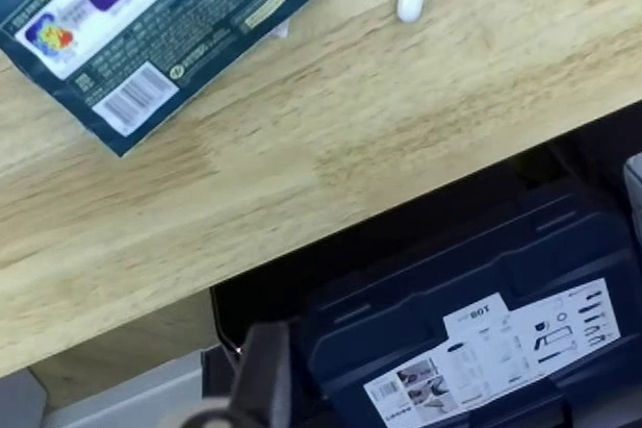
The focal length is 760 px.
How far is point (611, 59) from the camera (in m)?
0.455
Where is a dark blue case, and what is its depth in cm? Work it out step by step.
Position in the image: (551, 243)
Opposite edges: (333, 409), (639, 265)
Size in the image = sqrt((639 - 333)^2 + (409 - 265)^2) = 338 px
Physical size ≈ 37.5 cm
Distance = focal length * physical size / size in the image = 760 * 37.5 / 338 = 84.3 cm
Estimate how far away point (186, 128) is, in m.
0.438
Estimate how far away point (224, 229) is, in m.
0.478
